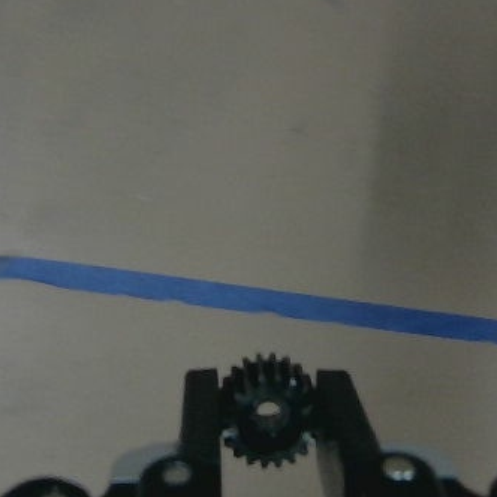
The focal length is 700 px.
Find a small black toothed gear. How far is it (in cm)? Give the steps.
Pixel: (267, 391)
Edges: (263, 356), (272, 463)
Apparent size = √((272 − 263)² + (463 − 356)²) = 107 px
Real size ≈ 2.2 cm
Depth = focal length × real size ÷ apparent size = 700 × 2.2 ÷ 107 = 14.4 cm
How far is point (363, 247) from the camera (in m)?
0.27
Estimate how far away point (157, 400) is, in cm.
27.0
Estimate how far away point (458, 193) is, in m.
0.27
